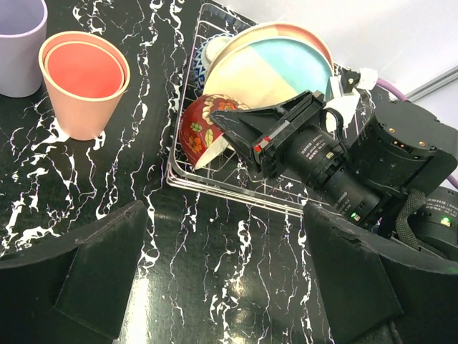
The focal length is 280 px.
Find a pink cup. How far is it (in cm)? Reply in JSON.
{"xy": [86, 73], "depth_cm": 34.3}
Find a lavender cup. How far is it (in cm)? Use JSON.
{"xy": [23, 17], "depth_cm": 31.5}
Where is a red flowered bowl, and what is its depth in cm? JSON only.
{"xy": [202, 141], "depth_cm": 35.0}
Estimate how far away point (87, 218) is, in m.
0.364
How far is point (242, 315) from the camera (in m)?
0.422
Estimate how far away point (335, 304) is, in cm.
10.8
